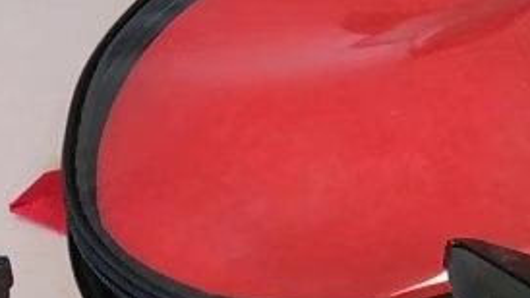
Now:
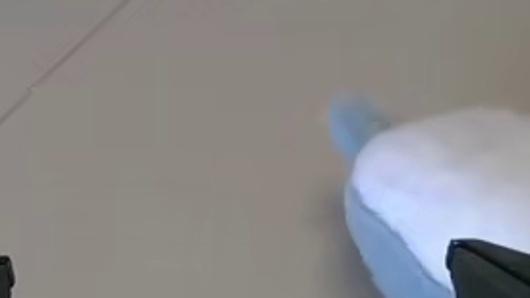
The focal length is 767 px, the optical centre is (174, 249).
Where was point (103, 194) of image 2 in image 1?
out of view
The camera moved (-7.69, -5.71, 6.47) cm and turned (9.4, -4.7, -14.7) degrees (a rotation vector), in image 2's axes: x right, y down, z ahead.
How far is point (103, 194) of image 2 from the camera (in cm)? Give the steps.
In image 1: out of view, so can't triangulate
Estimated depth: about 34.4 cm
